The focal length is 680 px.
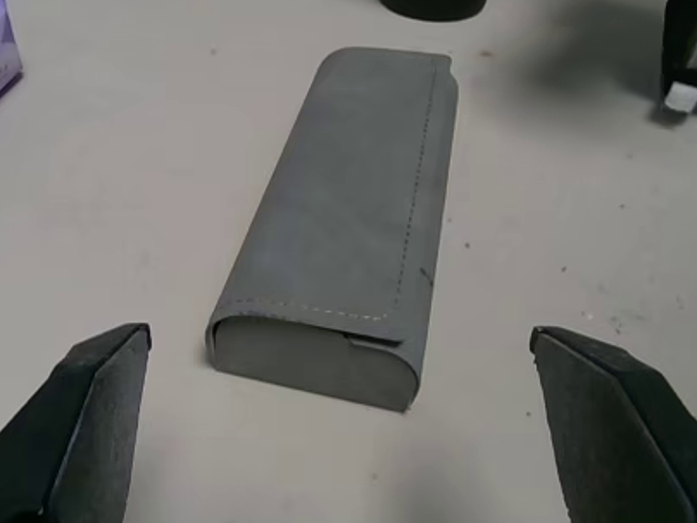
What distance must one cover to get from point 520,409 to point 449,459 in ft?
0.09

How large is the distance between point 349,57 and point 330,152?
0.209 ft

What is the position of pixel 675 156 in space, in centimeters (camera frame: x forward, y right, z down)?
(28.3, 12.9, -4.2)

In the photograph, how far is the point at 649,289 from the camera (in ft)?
0.75

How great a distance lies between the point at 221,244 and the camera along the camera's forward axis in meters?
0.23

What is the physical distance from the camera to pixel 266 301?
6.87 inches

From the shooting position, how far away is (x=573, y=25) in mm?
366

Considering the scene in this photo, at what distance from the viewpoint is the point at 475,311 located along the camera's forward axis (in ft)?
0.70

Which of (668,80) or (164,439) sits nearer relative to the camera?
(164,439)

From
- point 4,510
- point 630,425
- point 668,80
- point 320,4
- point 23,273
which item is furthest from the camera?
point 320,4

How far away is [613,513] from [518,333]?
0.388 ft

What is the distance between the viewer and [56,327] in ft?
0.64

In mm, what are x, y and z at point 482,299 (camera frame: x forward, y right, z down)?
(219, 41, 12)

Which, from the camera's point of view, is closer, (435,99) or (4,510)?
(4,510)

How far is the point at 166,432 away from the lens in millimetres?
174

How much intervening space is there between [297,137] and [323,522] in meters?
0.12

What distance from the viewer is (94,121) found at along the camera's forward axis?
275 millimetres

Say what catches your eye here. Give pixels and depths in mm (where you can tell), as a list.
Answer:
- grey glasses case [339,251]
- worktop [69,270]: 213 mm
